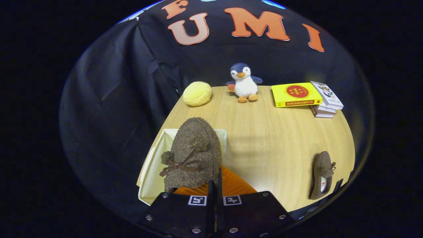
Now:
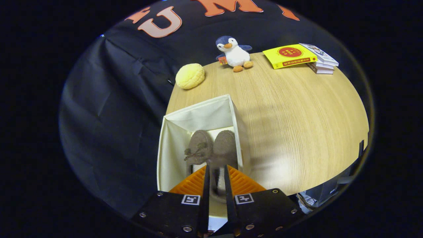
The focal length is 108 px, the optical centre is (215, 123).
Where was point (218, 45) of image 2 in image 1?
[232, 71]
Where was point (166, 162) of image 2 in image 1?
[153, 170]
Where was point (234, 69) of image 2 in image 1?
[239, 99]
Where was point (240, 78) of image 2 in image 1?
[241, 109]
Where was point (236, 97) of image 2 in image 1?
[232, 128]
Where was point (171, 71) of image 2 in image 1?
[181, 81]
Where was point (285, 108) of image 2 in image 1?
[272, 146]
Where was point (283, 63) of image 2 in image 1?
[286, 103]
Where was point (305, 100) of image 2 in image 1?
[294, 142]
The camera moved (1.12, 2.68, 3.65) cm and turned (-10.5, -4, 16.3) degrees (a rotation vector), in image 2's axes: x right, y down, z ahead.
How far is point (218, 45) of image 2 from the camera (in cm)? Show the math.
Same point in image 1: (232, 71)
Lens distortion: too large to triangulate
Estimated depth ≈ 36.4 cm
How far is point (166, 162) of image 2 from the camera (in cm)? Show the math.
Same point in image 1: (153, 170)
Lens distortion: too large to triangulate
Estimated depth ≈ 23.0 cm
